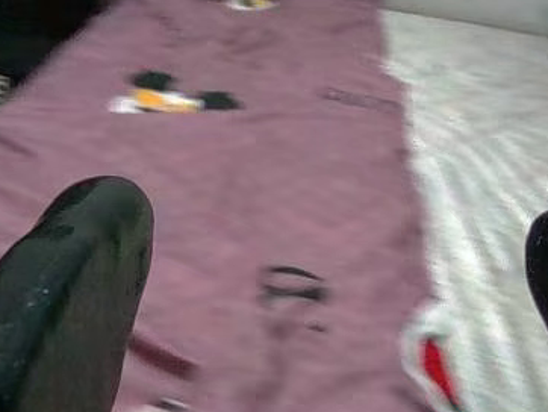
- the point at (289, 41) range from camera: 0.879m
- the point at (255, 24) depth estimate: 0.929m
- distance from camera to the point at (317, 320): 0.364m
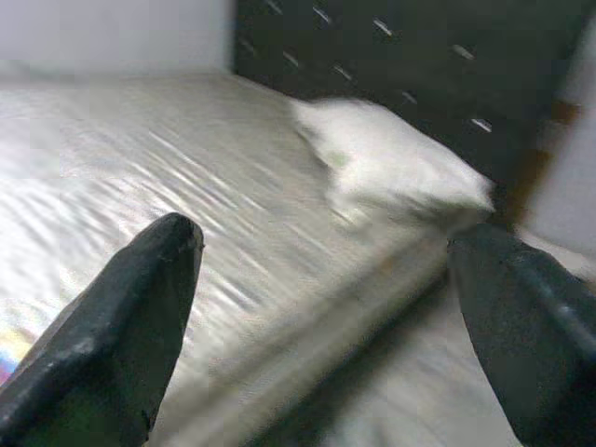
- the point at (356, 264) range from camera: 0.715m
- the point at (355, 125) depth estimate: 0.945m
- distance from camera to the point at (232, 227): 0.751m
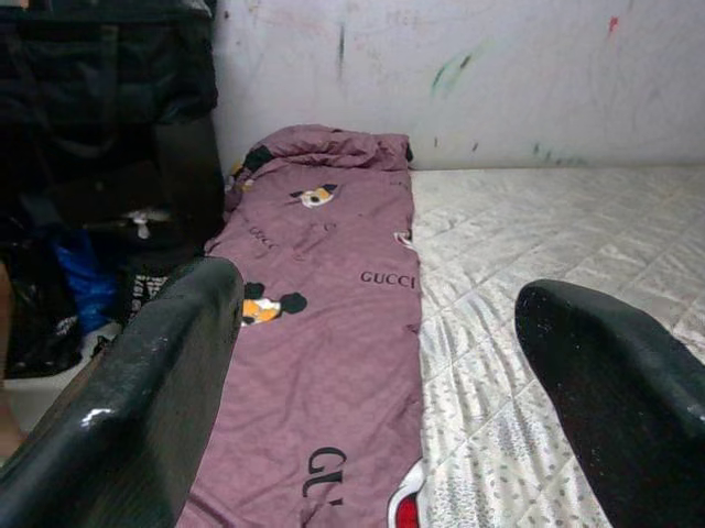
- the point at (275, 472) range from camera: 0.474m
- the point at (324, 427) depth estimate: 0.524m
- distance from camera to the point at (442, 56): 1.234m
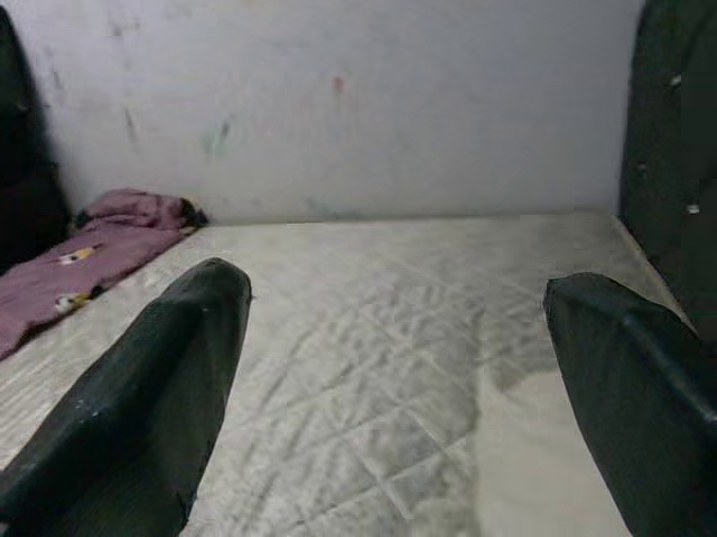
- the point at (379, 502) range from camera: 0.531m
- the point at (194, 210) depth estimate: 1.482m
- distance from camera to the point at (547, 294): 0.104m
